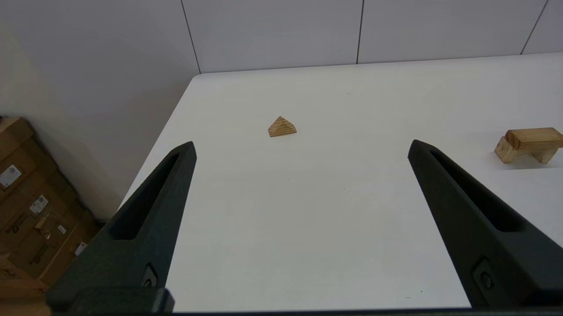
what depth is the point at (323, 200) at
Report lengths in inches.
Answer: 15.1 in
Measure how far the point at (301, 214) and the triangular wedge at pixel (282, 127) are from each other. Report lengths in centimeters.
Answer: 18.4 cm
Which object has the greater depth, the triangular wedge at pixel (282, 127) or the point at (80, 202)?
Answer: the point at (80, 202)
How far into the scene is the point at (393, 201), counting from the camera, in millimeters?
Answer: 377 mm
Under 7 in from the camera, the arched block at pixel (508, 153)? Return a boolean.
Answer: false
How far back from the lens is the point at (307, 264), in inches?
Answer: 12.4 in
